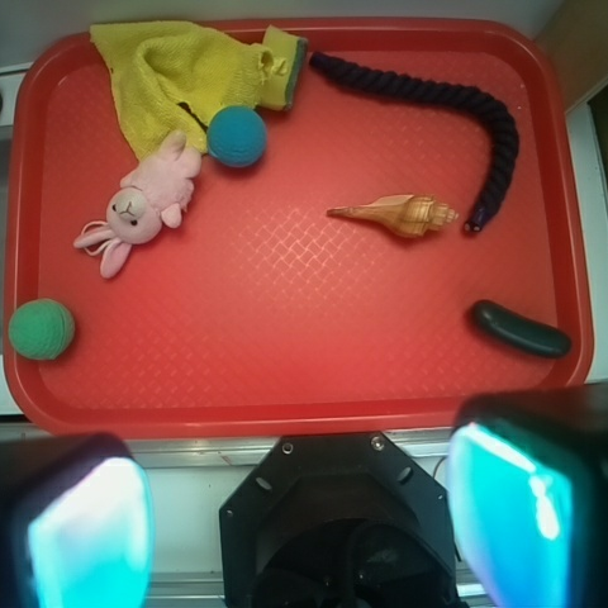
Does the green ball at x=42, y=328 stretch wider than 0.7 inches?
yes
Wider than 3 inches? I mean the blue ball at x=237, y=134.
no
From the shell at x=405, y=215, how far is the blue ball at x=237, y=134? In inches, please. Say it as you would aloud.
five inches
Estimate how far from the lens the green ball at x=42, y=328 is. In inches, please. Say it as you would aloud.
ten inches
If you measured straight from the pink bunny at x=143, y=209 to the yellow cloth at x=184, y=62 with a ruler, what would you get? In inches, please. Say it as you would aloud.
four inches
